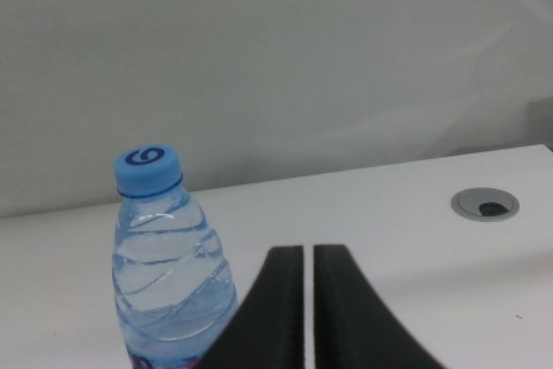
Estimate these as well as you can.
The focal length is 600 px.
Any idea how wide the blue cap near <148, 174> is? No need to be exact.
Approximately 3 centimetres
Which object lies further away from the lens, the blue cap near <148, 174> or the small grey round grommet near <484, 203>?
The small grey round grommet
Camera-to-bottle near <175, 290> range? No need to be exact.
Approximately 29 centimetres
